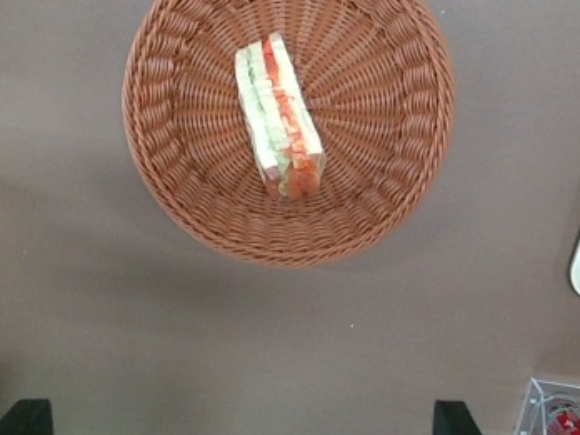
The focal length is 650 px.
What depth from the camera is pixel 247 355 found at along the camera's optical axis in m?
0.70

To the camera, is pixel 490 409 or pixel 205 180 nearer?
pixel 205 180

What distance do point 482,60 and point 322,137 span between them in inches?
6.72

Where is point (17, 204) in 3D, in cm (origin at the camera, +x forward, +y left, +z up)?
(66.3, 27.9, 1.4)

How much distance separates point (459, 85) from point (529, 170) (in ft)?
0.37

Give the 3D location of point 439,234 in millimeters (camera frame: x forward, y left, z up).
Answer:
(663, -153, -17)

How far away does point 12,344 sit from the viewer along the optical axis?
0.71 metres

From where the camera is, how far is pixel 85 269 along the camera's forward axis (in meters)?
0.68

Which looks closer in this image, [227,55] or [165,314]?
[227,55]

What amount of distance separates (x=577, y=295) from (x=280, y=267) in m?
0.32

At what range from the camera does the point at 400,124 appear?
617 millimetres

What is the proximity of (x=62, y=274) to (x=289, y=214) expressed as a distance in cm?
25.0

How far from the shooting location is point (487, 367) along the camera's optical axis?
2.311 ft

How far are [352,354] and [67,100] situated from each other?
39.4 centimetres

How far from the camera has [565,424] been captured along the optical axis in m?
0.66

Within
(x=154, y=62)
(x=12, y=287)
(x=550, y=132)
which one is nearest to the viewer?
(x=154, y=62)

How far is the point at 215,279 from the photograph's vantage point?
68.1 centimetres

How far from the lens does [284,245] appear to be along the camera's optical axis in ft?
2.04

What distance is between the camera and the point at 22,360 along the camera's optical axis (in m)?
0.71

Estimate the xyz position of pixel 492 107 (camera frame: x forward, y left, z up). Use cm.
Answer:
(62.8, -19.8, 10.8)

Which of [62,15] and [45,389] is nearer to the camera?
[62,15]

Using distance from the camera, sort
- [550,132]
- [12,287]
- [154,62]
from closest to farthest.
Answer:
[154,62], [550,132], [12,287]

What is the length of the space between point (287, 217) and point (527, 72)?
0.891ft
